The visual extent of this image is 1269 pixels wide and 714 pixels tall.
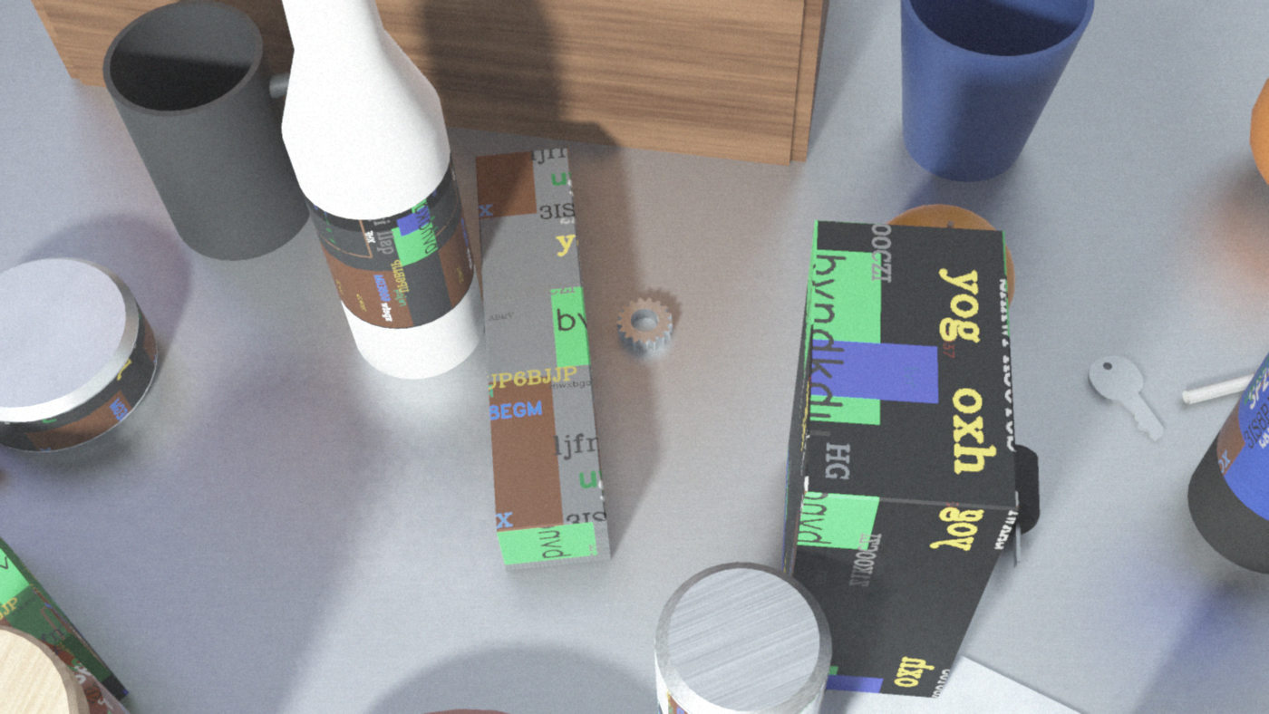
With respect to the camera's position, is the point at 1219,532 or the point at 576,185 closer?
the point at 1219,532

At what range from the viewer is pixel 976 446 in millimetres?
429

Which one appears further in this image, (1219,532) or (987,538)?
(1219,532)

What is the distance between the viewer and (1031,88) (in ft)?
2.06

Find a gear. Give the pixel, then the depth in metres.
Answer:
[644, 337], 0.641 metres

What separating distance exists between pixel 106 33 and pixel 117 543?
0.861 ft

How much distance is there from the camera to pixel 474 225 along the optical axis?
2.257ft

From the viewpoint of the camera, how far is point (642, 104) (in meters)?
0.68

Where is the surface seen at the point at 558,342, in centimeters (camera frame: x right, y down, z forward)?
(-3.2, -0.6, 60.4)

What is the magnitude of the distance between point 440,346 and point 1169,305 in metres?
0.33

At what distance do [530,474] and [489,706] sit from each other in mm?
91

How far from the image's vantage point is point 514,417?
1.921 ft

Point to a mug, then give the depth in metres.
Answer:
(217, 143), 0.615 metres

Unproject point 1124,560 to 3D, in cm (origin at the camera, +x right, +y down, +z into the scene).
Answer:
(19.9, 8.3, 58.5)

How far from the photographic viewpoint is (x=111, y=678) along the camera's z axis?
0.55 meters

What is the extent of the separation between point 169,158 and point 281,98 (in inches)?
2.26

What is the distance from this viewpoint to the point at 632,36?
2.120 ft

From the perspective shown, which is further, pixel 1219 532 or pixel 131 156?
pixel 131 156

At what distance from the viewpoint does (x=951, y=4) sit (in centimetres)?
67.8
